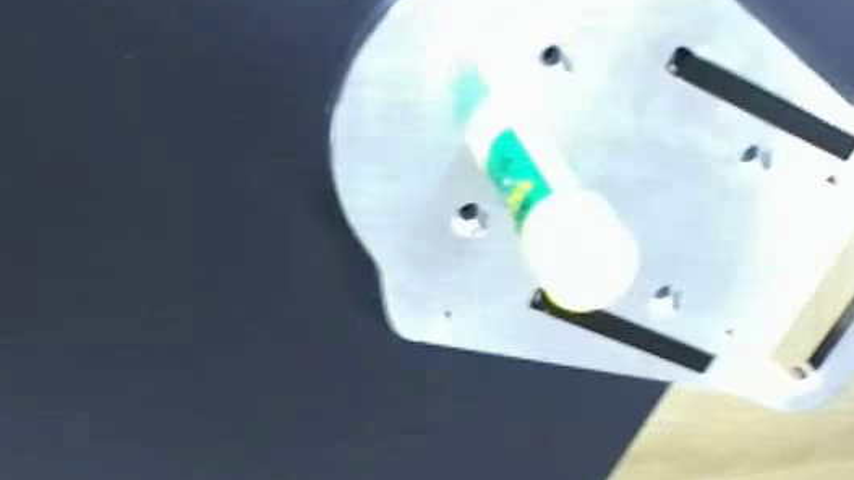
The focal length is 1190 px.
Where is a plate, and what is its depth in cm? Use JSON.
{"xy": [655, 133], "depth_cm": 48.3}
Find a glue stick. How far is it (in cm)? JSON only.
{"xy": [519, 172], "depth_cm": 41.8}
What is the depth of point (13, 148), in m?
0.456
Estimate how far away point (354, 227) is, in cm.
48.3
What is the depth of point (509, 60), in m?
0.455
